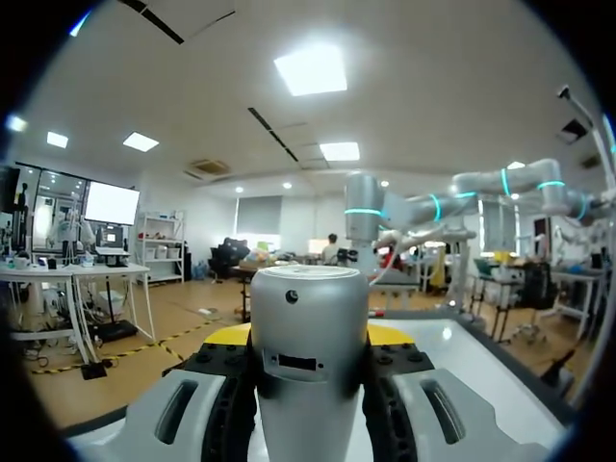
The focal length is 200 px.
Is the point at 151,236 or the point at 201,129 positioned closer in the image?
the point at 201,129

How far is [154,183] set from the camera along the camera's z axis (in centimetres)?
356.1

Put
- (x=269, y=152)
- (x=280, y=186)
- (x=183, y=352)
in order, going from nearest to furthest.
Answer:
(x=183, y=352) < (x=269, y=152) < (x=280, y=186)

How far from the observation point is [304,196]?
5.319 meters

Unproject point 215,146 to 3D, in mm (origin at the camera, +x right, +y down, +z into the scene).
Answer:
(-1657, -1552, 2933)

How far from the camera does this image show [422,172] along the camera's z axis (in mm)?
3546

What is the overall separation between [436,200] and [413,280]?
3.886 ft

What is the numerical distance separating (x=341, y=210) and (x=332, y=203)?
0.934ft

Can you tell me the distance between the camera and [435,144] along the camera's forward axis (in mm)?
2543

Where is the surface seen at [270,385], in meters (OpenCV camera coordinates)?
(-0.018, 0.063, 0.070)

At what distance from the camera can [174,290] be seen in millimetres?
3269

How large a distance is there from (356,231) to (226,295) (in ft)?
12.276

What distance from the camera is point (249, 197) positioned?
5.611m

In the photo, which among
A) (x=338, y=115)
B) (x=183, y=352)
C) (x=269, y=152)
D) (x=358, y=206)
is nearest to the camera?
(x=358, y=206)

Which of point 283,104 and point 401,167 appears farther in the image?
point 401,167

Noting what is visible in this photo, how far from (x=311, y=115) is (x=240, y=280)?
4562 mm

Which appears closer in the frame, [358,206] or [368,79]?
[358,206]

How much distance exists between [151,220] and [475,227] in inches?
319.50

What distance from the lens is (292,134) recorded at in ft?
8.926

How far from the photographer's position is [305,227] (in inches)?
207.00

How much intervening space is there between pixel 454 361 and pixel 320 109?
258.2 centimetres

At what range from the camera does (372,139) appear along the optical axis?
2733 mm

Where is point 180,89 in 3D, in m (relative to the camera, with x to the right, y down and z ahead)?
(-1.469, -1.648, 1.447)
